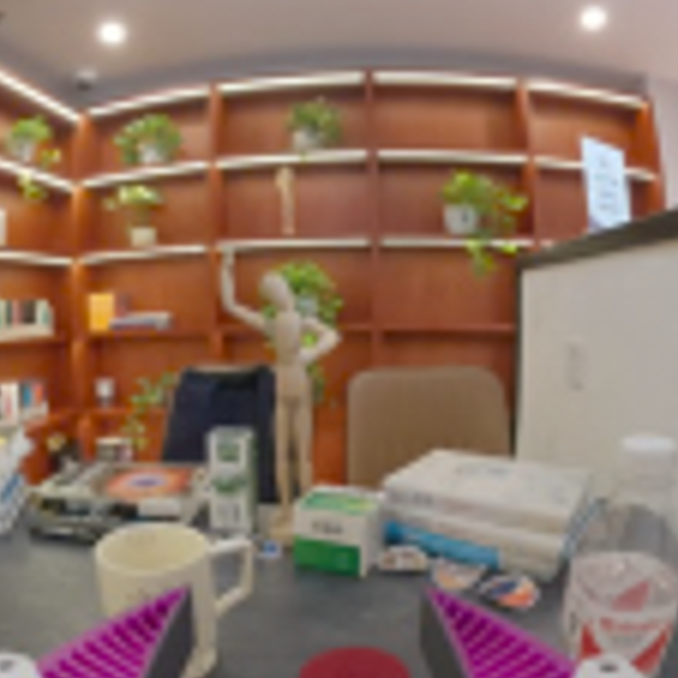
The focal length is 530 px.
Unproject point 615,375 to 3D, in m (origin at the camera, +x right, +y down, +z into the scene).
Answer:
(0.496, 0.054, 0.848)

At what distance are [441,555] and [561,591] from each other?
5.95 inches

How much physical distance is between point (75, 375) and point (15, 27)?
183.0 cm

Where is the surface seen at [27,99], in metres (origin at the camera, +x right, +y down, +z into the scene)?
(-1.500, -1.237, 2.054)

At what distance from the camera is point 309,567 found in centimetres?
53.8

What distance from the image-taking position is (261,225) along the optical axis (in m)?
2.552

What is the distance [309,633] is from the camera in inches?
16.09

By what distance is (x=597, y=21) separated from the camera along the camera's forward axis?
1839 millimetres

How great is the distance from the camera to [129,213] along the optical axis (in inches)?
99.50

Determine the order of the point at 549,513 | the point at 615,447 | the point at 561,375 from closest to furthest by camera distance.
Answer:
the point at 549,513 < the point at 615,447 < the point at 561,375

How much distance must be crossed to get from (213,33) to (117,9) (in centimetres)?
49.1

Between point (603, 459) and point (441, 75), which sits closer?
point (603, 459)

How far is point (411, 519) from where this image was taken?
23.03 inches

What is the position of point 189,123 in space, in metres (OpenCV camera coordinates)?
(-0.779, -1.177, 2.573)

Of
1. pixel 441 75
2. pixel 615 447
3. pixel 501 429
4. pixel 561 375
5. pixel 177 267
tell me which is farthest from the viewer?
pixel 177 267

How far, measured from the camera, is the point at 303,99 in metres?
2.529

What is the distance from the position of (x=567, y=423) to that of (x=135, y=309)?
2.256 metres

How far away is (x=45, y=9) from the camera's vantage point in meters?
1.624

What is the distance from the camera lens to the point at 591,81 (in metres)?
2.314

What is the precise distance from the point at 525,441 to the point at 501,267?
4.309ft

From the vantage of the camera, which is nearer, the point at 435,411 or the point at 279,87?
the point at 435,411

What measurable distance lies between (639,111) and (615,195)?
1.939 m
